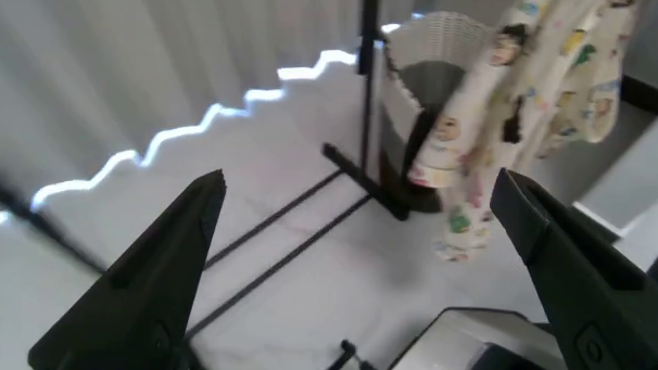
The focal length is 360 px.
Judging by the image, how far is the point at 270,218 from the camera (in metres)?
1.109

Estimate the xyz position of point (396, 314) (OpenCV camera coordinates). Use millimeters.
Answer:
(180, 349, 945)

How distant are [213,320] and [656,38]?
172.7 centimetres

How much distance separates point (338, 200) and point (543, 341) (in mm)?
672

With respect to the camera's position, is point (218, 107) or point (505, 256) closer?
point (505, 256)

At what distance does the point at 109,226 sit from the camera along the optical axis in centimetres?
107.7

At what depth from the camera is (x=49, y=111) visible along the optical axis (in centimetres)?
94.4

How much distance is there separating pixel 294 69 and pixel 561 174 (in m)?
1.073

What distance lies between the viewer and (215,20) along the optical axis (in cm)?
109.3

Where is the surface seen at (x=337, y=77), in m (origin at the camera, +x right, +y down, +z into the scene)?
(0.031, -0.452, 1.510)

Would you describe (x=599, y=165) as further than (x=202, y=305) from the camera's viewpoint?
Yes

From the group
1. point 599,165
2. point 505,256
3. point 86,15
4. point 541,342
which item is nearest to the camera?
point 541,342

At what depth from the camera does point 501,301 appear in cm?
97.0

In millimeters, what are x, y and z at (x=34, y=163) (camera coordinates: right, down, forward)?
(-839, -62, 1001)

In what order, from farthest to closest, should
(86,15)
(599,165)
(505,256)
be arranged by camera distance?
(599,165) → (505,256) → (86,15)

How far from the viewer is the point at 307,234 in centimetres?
108.2

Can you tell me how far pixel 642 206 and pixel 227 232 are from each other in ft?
3.676

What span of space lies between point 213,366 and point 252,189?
0.536m

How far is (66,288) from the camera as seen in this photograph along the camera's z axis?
3.167ft

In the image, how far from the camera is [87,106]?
1000 millimetres

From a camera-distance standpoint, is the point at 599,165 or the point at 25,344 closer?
the point at 25,344

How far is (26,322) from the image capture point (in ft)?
2.980

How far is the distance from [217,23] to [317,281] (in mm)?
842
